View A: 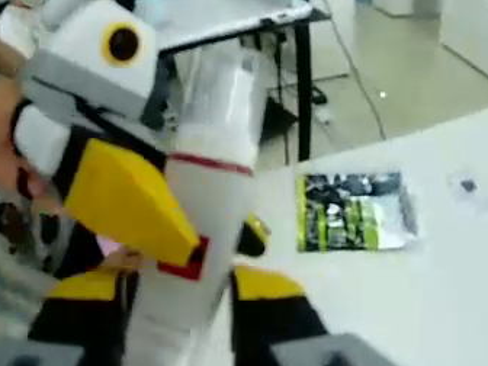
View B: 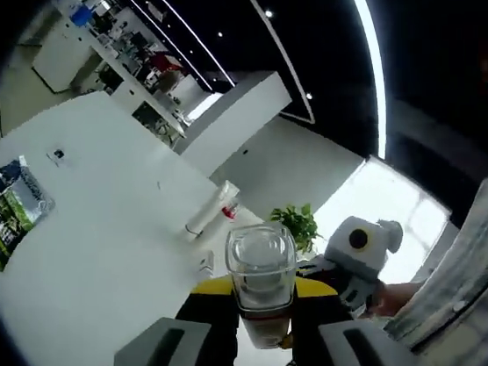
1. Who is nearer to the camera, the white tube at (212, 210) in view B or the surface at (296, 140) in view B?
the white tube at (212, 210) in view B
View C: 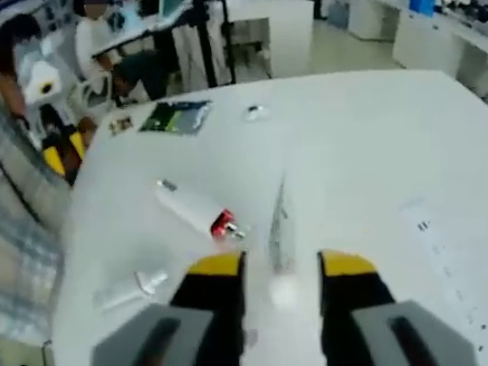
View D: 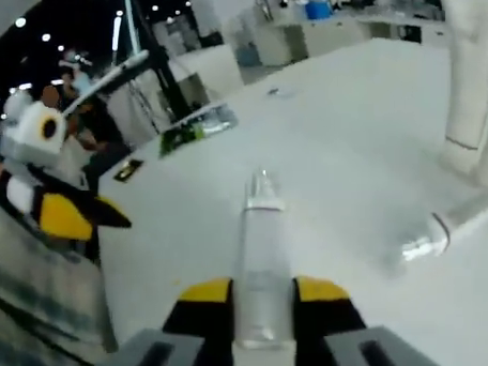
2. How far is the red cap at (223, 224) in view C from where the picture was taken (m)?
0.283 m
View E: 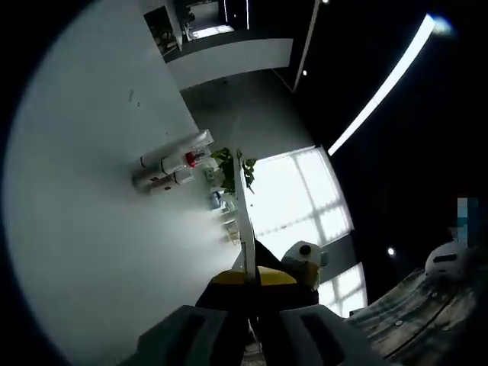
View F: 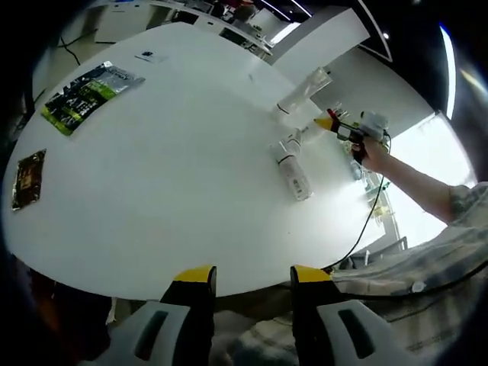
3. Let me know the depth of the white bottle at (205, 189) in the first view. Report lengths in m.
0.093 m
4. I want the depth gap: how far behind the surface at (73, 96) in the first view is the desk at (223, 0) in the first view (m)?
0.245 m
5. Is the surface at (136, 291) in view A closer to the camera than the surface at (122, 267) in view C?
yes
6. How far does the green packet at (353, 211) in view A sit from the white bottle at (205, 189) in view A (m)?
0.288 m
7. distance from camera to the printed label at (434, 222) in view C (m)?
0.259 m
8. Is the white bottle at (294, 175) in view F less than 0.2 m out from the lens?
no
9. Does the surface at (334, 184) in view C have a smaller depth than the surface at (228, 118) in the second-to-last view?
yes
